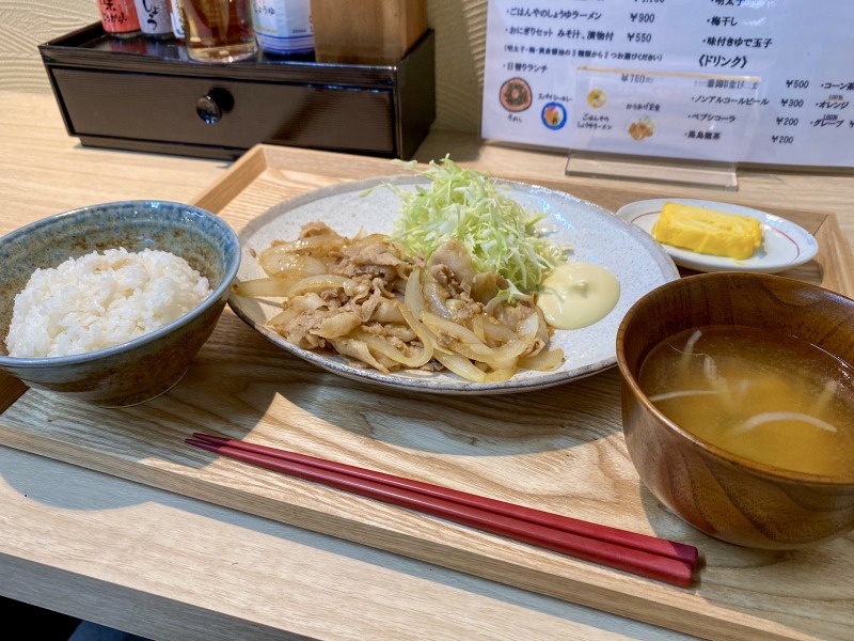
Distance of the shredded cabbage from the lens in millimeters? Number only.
518
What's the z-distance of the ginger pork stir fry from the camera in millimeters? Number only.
444
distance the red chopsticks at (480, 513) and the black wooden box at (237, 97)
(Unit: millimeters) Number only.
369
